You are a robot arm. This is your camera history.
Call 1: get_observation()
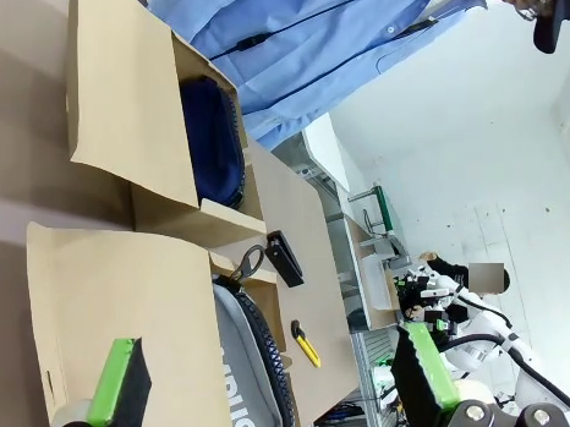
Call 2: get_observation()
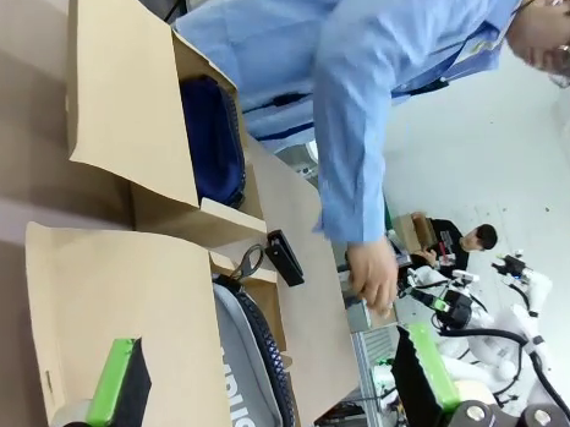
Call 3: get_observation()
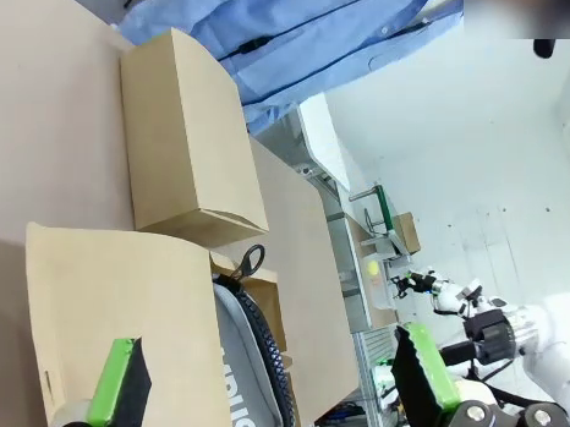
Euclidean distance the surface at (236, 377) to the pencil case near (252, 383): 0.02 m
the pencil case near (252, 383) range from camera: 0.45 m
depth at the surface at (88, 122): 0.44 m
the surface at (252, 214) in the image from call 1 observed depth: 0.61 m
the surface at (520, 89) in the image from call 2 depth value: 3.43 m
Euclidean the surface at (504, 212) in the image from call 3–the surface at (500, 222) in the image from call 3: 0.09 m
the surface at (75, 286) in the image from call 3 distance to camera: 0.30 m
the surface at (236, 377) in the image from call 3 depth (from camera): 0.45 m
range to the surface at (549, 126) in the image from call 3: 3.45 m
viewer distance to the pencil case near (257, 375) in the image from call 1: 0.45 m
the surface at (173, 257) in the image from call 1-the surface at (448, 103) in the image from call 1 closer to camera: the surface at (173, 257) in the image from call 1
